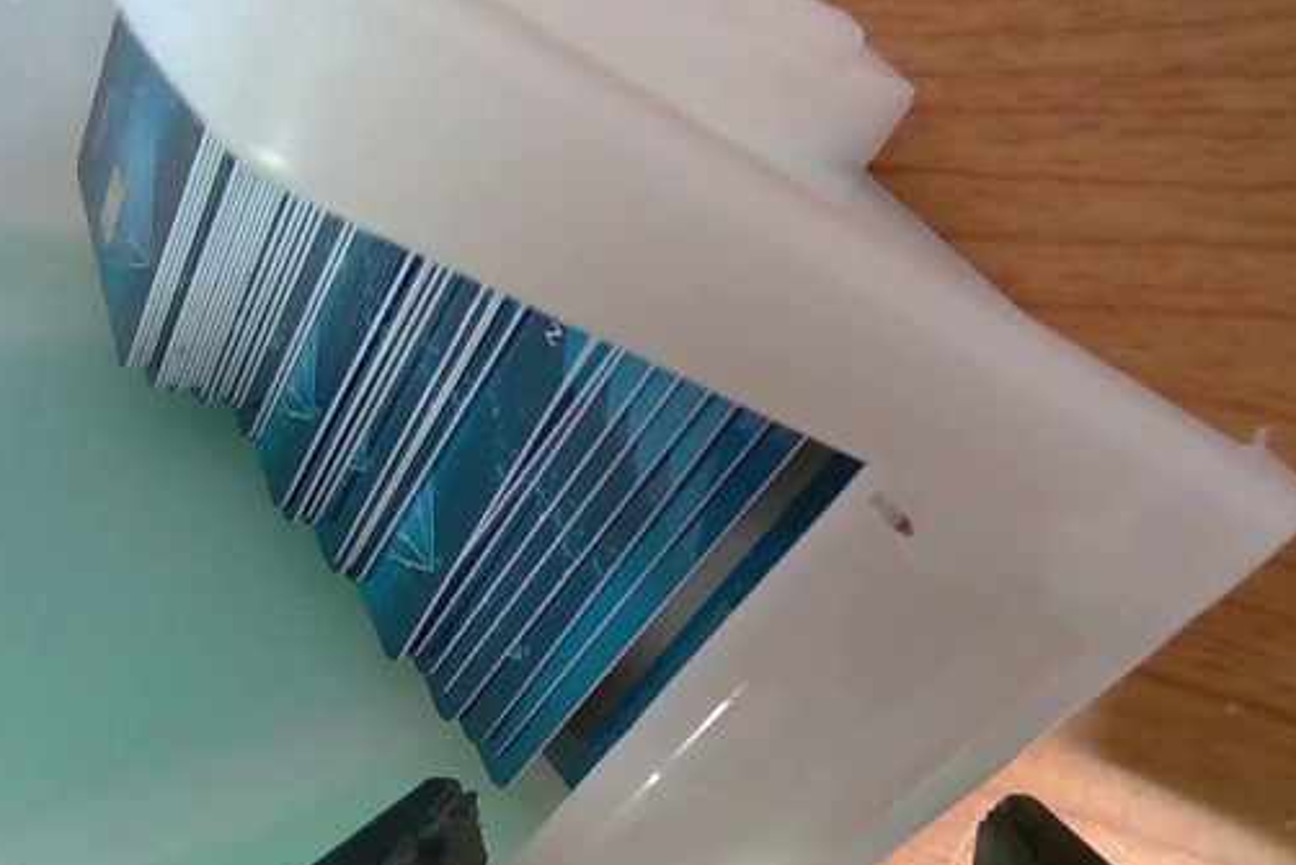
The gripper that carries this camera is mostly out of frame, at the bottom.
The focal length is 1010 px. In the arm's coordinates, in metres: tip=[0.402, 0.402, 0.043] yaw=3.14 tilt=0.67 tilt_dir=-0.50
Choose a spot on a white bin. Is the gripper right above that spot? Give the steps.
White bin: pixel (935, 466)
Spot straight below the gripper: (759, 818)
Gap right in the picture ≈ 0.019 m
Gap up in the picture ≈ 0.036 m
Picture right, in the arm's axes = (cos(yaw), sin(yaw)) = (cos(3.14), sin(3.14)) = (-1.000, 0.002)
Picture up, in the arm's axes = (-sin(yaw), cos(yaw)) = (-0.002, -1.000)
Move = gap right × picture right + gap up × picture up = 0.019 × (-1.000, 0.002) + 0.036 × (-0.002, -1.000) = (-0.019, -0.036) m
New position = tip + move = (0.402, 0.402) + (-0.019, -0.036) = (0.383, 0.366) m
Length of the move = √((-0.019)² + (-0.036)²) = 0.041 m
Lined up (within 0.02 m)? 0.041 ≥ 0.02, so no
